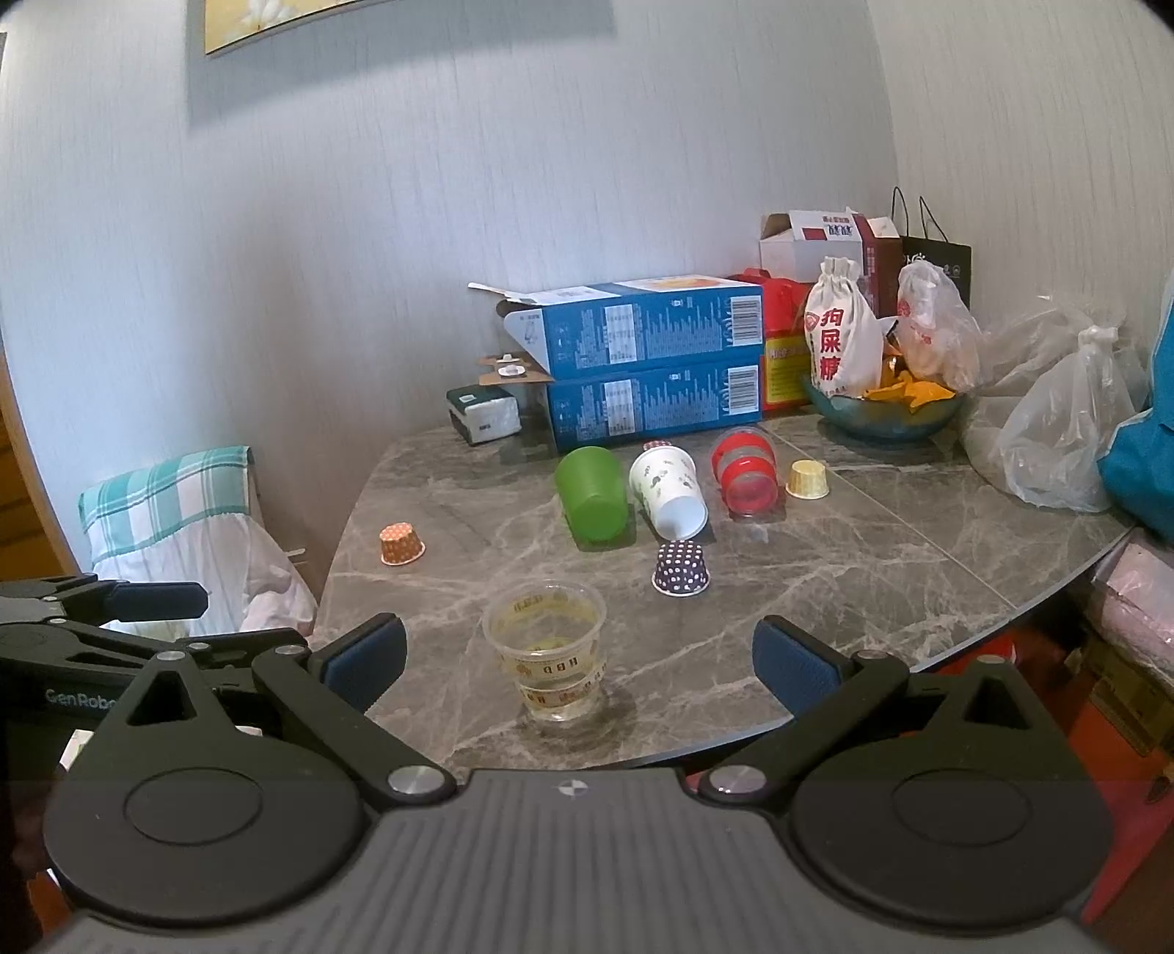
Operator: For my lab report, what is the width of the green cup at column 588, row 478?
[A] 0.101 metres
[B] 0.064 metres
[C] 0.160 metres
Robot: B
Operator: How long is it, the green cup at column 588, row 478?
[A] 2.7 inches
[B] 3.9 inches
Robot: B
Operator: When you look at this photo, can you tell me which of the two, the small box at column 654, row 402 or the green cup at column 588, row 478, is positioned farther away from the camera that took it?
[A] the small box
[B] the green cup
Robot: A
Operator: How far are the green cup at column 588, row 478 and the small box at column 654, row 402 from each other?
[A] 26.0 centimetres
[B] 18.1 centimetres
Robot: A
